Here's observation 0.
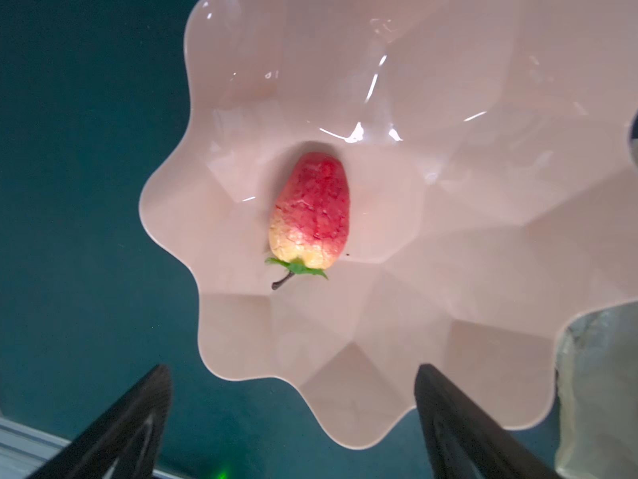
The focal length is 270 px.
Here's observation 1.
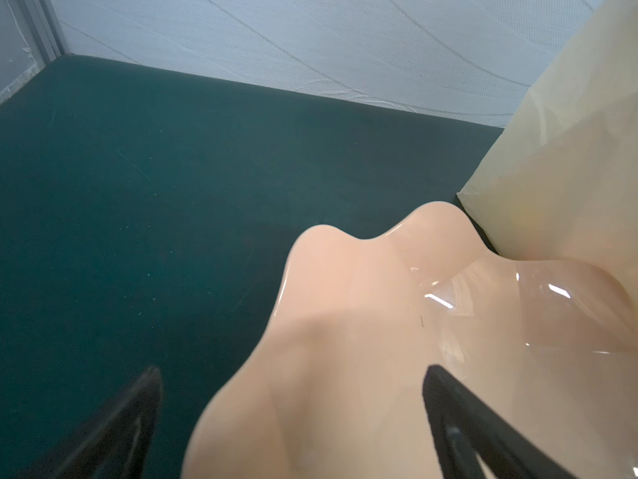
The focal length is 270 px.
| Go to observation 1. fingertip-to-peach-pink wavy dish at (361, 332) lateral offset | right 42 mm |
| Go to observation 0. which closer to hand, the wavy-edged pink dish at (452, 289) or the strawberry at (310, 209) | the strawberry |
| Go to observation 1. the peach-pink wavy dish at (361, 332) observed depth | 160 mm |
